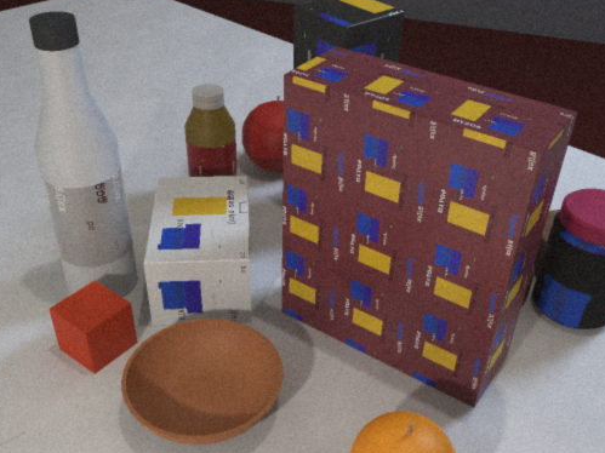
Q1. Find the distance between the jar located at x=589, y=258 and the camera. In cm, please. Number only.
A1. 51.7

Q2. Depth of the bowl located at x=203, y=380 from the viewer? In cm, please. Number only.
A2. 50.2

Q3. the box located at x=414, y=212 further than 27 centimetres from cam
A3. yes

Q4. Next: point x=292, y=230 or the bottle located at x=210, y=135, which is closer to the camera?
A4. point x=292, y=230

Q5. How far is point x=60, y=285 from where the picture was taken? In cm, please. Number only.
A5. 59.2

